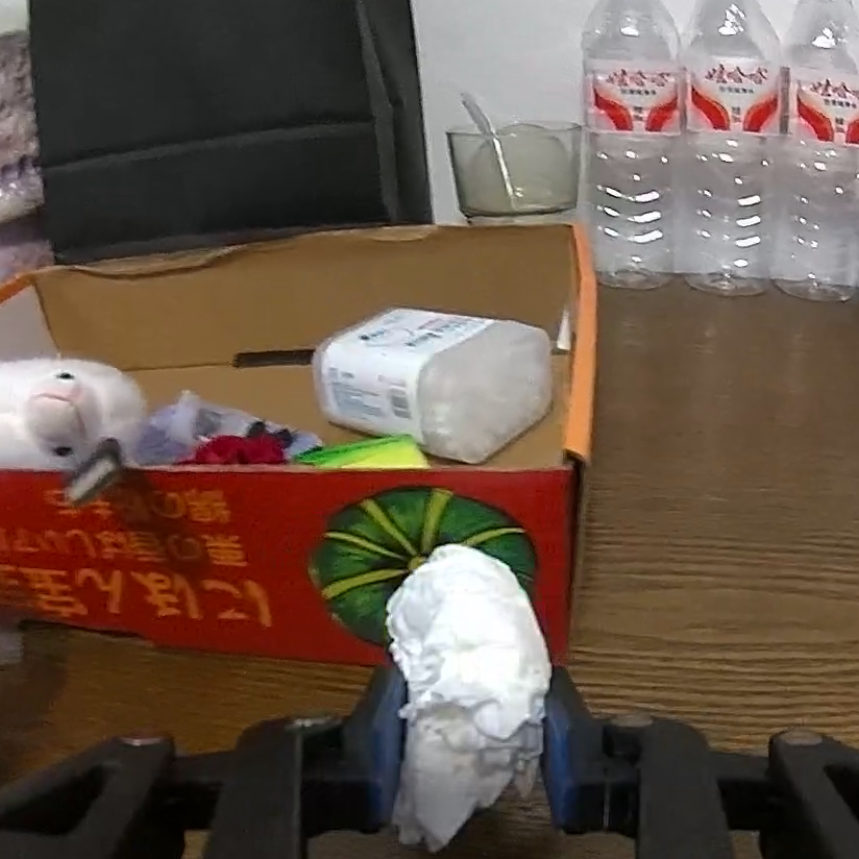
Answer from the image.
Claim one: the white bottle at (632, 73) sits left of the white tissue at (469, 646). Claim two: the white bottle at (632, 73) sits right of the white tissue. Which claim is false, the second claim or the first claim? -> the first claim
For a person standing where the camera is and facing the same way, which hand, right or left, is farther from the orange cardboard box at (285, 562)? -> right
If x were measured rightward from the left edge, which of the white bottle at (632, 73) and the image centre would have the higher x, the object or the centre? -> the object
If the orange cardboard box at (285, 562) were shoved to the right across the picture, would it head toward the edge or the middle? -> the middle
Suppose a cable pulls the white tissue and the white bottle at (632, 73) toward the lens at the same speed. Does the white bottle at (632, 73) arrive first? -> no
Placing ten identical items end to end, which would make the longer row: ten of the white tissue or the white bottle at (632, 73)? -> the white bottle
